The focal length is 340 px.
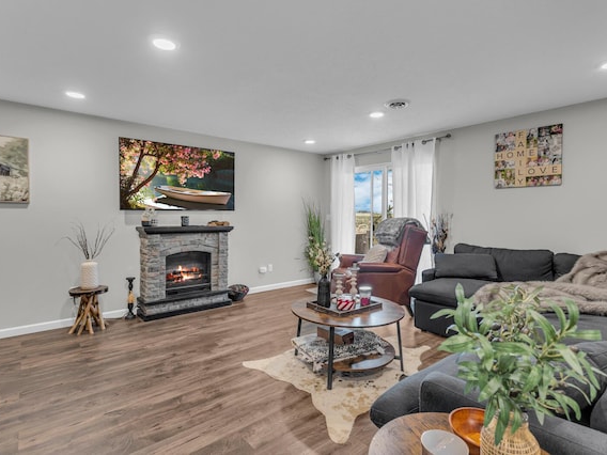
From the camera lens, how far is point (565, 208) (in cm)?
371

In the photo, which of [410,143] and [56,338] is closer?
[56,338]

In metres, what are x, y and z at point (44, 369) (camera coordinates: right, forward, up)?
(-2.17, 2.89, -1.19)

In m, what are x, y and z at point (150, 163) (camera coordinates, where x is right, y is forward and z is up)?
(-2.02, 4.54, 0.84)

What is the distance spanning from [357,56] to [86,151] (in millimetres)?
3397

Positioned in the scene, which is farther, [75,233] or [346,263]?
[346,263]

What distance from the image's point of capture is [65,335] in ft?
12.0

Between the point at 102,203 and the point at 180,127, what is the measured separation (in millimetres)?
1387

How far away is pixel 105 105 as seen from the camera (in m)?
3.69

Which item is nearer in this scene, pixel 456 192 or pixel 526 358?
pixel 526 358

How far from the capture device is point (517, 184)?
405 cm

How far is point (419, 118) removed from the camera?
13.4 ft

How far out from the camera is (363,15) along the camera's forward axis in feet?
6.61

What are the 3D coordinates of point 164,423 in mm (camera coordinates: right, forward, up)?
(-864, 2131, -1217)

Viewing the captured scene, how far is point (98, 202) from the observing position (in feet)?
13.8

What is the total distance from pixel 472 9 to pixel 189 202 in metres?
4.04

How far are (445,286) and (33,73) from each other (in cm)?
426

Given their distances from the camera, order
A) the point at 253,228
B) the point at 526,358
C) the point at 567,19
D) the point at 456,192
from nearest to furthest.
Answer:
the point at 526,358, the point at 567,19, the point at 456,192, the point at 253,228

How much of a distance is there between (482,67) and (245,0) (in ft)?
6.36

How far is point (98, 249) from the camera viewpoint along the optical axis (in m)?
4.19

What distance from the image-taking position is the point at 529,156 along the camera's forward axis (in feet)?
13.0

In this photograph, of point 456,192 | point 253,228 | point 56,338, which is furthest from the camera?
point 253,228

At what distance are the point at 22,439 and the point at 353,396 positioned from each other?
2.01m
